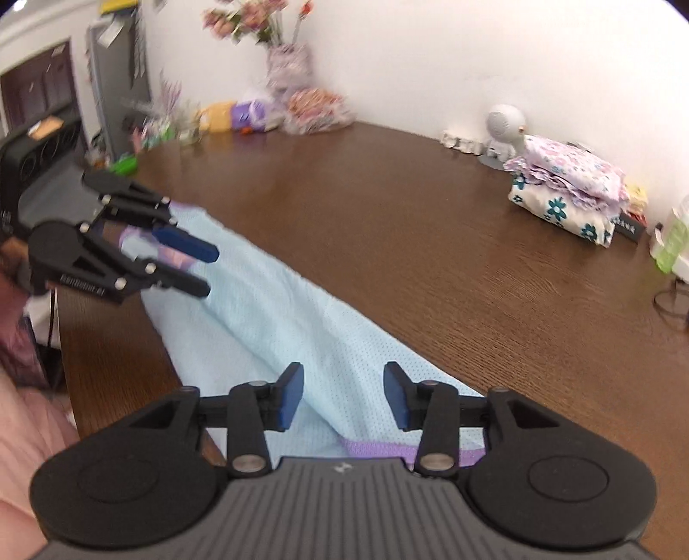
- Need the closer of point [519, 341] and the purple hem located at [374, 448] to the camera.
- The purple hem located at [374, 448]
- Give the depth of point [438, 35] relative to the camera. Roughly is fine.
- 21in
- which is deeper point [82, 391] or point [569, 132]
- Point [569, 132]
- I want to know how far point [509, 98] is from the camera. Roughly is fine.
- 20in
- How far from the camera would you say point [551, 308] is? Roughly is fine.
- 11in
